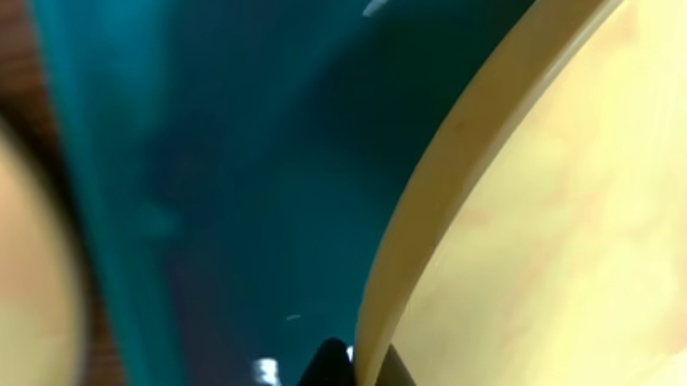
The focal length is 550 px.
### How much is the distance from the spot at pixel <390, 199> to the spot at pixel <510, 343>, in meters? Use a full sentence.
Measured in 3D, the distance from the spot at pixel <390, 199> to the spot at pixel <510, 343> is 0.086 m.

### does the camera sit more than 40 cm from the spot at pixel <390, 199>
no

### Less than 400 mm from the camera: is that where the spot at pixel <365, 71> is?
yes

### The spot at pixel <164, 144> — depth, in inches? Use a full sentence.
The camera sees the spot at pixel <164, 144> at a depth of 7.2 in.

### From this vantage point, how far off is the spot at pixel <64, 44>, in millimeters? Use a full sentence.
In camera coordinates, the spot at pixel <64, 44> has a depth of 163 mm.

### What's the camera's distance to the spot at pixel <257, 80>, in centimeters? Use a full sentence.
Along the camera's viewing axis, the spot at pixel <257, 80> is 17.8 cm out.

